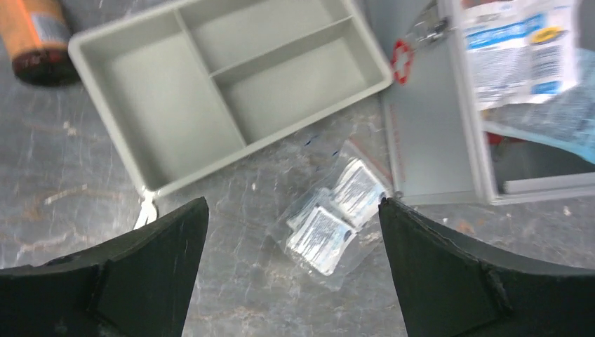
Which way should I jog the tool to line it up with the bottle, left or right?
Left.
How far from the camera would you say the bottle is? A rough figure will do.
Approximately 223 millimetres.
